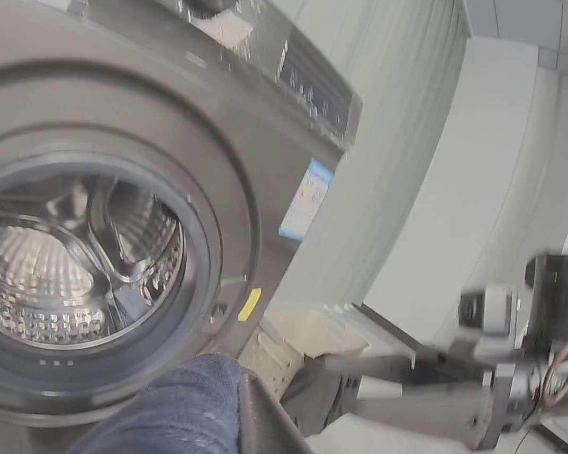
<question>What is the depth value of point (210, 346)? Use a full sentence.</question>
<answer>The distance from the camera to point (210, 346) is 401 millimeters.</answer>
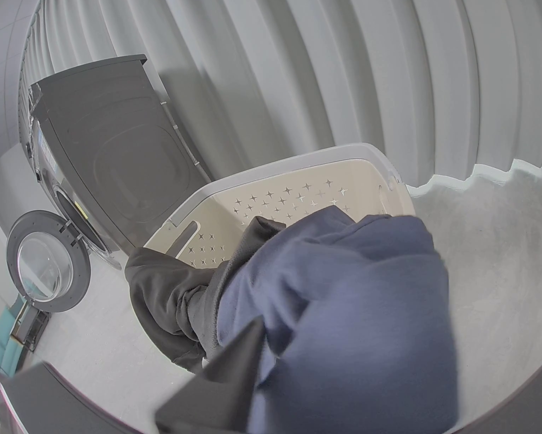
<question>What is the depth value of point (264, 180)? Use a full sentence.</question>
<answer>The distance from the camera to point (264, 180) is 347 millimeters.</answer>
